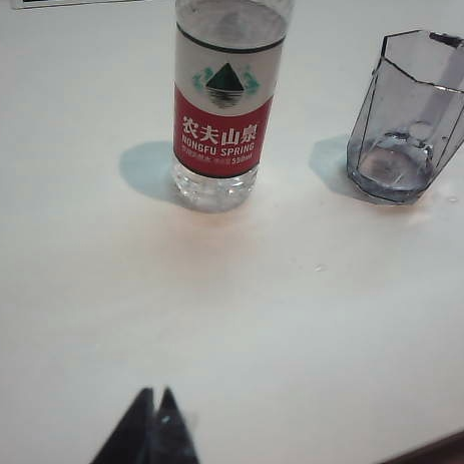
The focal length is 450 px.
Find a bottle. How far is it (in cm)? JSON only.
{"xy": [230, 23], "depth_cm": 23.4}
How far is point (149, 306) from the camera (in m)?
0.280
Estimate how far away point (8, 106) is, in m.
0.406
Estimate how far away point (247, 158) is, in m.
0.306
